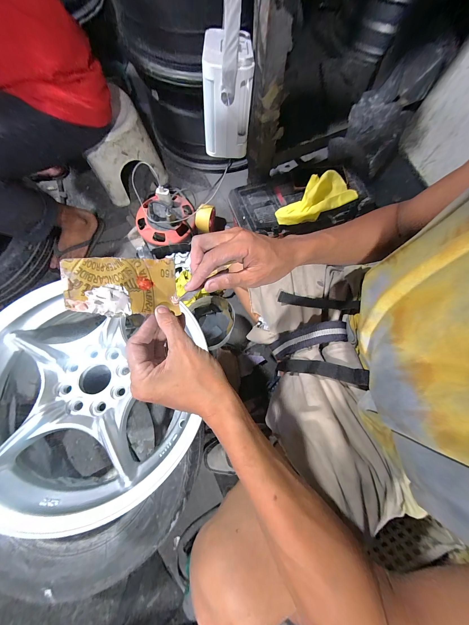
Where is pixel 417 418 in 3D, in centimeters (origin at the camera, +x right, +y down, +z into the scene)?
(17.9, 10.4, 21.8)

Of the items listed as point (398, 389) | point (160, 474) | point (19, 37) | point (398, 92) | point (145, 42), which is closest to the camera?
point (398, 389)

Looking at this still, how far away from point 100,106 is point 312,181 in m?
0.585

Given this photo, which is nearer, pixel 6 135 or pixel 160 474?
pixel 160 474

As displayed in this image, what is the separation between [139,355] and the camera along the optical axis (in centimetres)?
22.6

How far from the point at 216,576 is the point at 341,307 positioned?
1.302ft

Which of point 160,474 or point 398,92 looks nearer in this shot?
point 160,474

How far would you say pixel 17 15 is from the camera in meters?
0.420

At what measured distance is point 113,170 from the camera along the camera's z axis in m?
0.743

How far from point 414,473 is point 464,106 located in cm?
63.7

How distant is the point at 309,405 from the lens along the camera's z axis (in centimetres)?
35.8

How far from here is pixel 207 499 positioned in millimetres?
637

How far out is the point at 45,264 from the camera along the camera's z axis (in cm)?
74.5

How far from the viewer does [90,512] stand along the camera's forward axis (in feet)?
1.033

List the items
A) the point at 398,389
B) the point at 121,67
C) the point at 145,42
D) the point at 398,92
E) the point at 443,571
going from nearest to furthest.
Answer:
the point at 443,571 → the point at 398,389 → the point at 145,42 → the point at 398,92 → the point at 121,67

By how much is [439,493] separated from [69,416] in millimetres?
487

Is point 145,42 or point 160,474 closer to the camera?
point 160,474

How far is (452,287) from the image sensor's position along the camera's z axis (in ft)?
0.704

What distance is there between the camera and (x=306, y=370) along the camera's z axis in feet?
1.272

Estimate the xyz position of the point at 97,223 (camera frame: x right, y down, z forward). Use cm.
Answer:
(-50.0, -32.8, 81.7)

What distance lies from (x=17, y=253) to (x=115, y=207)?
355 millimetres

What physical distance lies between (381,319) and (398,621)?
0.270 metres

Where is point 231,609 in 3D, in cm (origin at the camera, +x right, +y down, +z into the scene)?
(-0.3, 27.7, 20.9)
